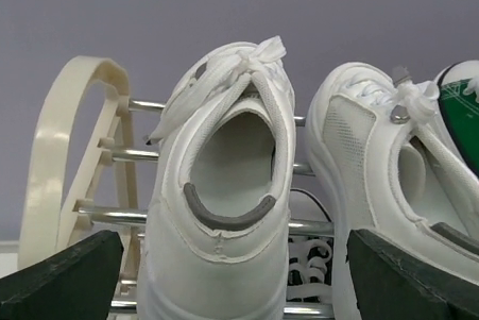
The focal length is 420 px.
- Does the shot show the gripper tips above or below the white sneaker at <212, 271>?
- Above
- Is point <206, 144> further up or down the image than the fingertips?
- Up
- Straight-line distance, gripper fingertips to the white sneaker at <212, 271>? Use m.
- Approximately 0.021 metres
